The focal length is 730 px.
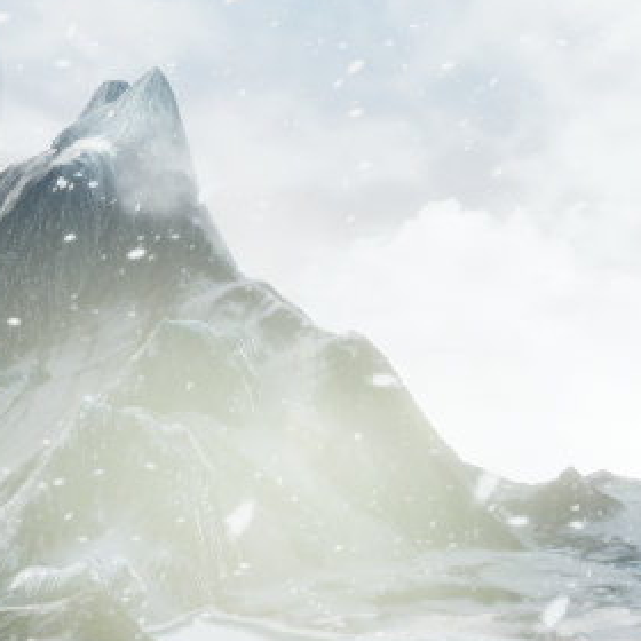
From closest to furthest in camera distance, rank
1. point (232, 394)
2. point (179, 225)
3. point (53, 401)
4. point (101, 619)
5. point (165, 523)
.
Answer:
point (101, 619), point (165, 523), point (232, 394), point (53, 401), point (179, 225)

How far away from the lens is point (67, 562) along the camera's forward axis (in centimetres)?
2009

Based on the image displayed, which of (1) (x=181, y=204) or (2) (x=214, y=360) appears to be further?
(1) (x=181, y=204)

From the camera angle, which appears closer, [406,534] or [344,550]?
[344,550]

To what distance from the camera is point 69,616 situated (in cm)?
1393

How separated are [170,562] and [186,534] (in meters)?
1.25

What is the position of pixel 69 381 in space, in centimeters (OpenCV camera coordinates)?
(-1221, 335, 3816)

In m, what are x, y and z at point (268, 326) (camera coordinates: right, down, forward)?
(-2.60, 0.62, 41.10)

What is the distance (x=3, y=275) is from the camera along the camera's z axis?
147ft

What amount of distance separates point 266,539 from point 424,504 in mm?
9065

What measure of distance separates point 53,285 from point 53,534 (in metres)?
26.5

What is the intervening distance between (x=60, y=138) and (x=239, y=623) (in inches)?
1970

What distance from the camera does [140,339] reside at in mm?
40914

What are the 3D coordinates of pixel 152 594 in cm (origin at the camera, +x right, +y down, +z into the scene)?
(-441, 736, 1926)

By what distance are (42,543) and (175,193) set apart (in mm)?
34756

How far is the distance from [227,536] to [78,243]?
96.1 ft

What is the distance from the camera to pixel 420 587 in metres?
19.9

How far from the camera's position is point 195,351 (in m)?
32.9

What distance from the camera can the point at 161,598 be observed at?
760 inches

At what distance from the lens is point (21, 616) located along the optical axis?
47.0 feet

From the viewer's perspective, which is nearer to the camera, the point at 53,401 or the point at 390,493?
the point at 390,493

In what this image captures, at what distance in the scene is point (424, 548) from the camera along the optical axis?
2936cm

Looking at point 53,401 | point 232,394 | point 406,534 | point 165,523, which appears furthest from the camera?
point 53,401
